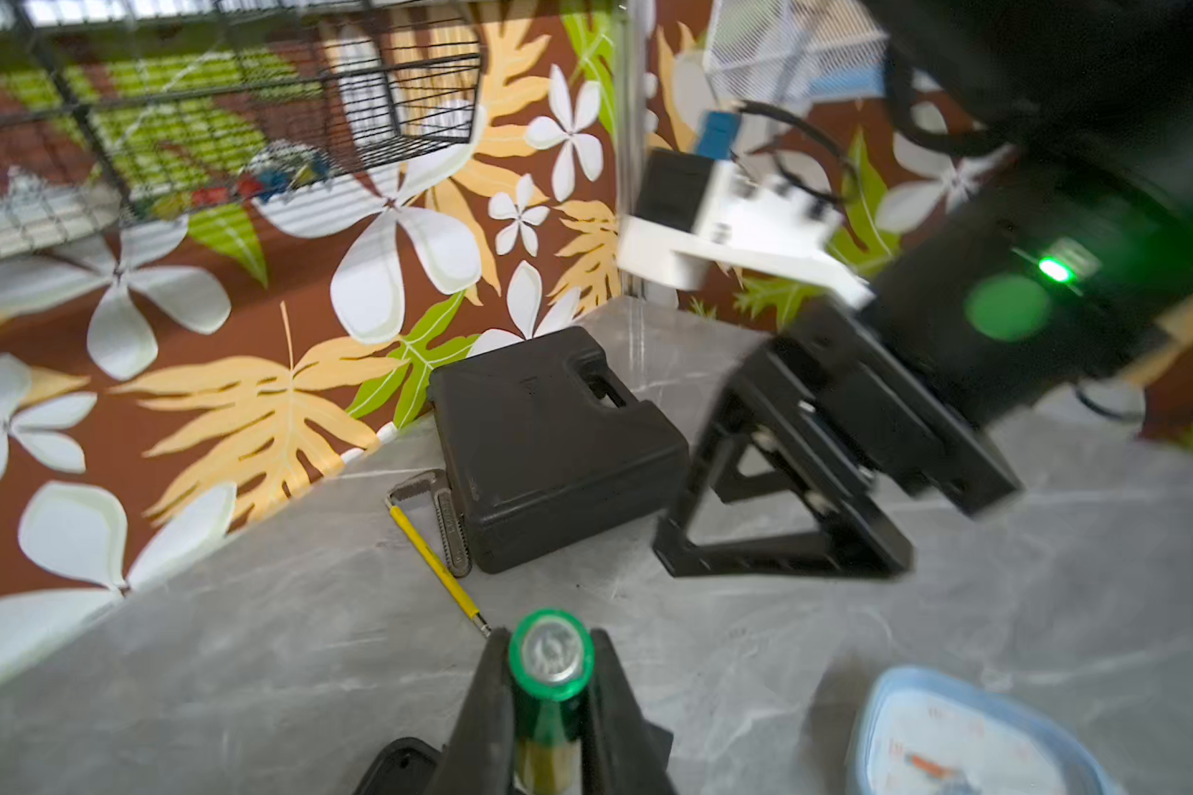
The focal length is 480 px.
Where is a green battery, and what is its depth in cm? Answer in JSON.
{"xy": [550, 644], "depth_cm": 7.8}
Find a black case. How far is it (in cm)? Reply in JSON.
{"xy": [565, 456], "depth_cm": 38.9}
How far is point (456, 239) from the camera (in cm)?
57.0
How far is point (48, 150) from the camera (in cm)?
32.3
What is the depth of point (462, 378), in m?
0.505
